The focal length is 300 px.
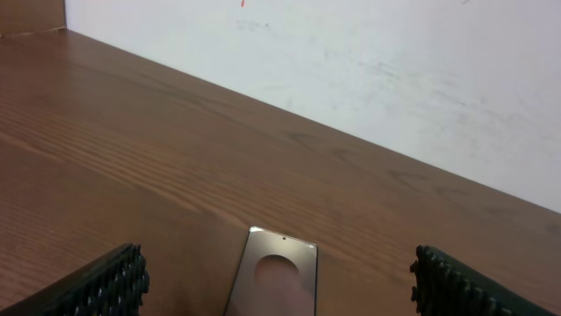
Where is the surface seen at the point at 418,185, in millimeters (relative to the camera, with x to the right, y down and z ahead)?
(249, 50, 525)

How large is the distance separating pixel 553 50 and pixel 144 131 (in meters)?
0.686

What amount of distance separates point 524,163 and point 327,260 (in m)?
0.549

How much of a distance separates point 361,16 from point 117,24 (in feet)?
1.525

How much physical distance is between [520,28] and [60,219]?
2.308ft

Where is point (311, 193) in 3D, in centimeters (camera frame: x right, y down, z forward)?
(4.3, 4.9, 40.5)

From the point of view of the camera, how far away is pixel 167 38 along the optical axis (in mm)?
575

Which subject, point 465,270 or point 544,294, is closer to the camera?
point 465,270

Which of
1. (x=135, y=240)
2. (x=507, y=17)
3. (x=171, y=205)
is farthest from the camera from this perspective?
(x=507, y=17)

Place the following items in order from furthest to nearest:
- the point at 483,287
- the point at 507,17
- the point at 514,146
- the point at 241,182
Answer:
1. the point at 514,146
2. the point at 507,17
3. the point at 241,182
4. the point at 483,287

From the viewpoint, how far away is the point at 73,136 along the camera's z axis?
352mm

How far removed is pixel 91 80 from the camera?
47.0 cm

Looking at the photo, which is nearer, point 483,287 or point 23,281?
point 483,287

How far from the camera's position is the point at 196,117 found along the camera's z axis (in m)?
0.477

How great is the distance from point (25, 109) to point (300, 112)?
0.430 metres

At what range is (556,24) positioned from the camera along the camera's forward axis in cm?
48.2

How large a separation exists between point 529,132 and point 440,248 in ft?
1.213

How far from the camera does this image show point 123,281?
0.279 ft

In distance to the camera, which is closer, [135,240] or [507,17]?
[135,240]

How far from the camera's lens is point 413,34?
1.682 feet

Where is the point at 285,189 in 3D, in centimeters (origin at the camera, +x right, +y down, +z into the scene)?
(0.8, 4.2, 39.7)

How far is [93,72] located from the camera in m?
0.493

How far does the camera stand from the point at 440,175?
591 millimetres
